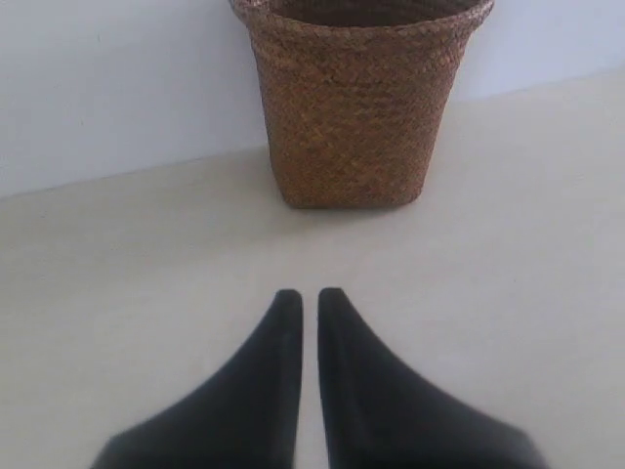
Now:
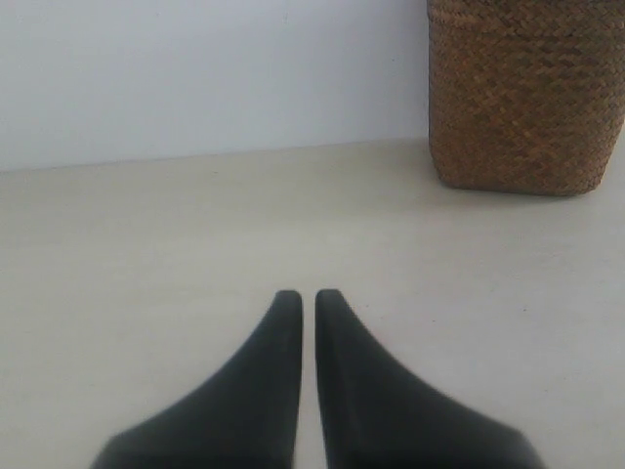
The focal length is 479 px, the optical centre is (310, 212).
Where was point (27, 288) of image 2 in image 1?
out of view
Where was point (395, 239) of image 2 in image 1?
[245, 280]
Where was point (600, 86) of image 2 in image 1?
[411, 120]
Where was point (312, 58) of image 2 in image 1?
[136, 80]
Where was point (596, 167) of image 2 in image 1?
[416, 182]
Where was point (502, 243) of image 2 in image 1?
[343, 269]
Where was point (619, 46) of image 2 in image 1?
[423, 88]
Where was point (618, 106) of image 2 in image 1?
[429, 132]
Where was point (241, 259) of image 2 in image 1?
[83, 331]
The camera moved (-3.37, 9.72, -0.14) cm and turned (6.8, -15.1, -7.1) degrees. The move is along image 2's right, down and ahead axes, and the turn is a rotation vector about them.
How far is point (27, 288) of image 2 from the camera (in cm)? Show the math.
Same point in image 1: out of view, so can't triangulate
Estimated depth ≈ 45.0 cm
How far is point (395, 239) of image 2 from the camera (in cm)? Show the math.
Same point in image 1: (245, 280)
Lens distortion: small
Corrected for the turn = (245, 280) rotated by (-6.8, 15.1, 7.1) degrees = (360, 338)
Shift in y = 338 - 239 = 99 px
Pixels from centre = 338 - 212 = 126 px
Depth = (focal length × move down - pixels from centre × move ahead) / shift = (479 × 9.72 - 126 × (-0.14)) / 99 = (4655.88 - (-17.64)) / 99 = 4673.52 / 99 = 47.2 cm
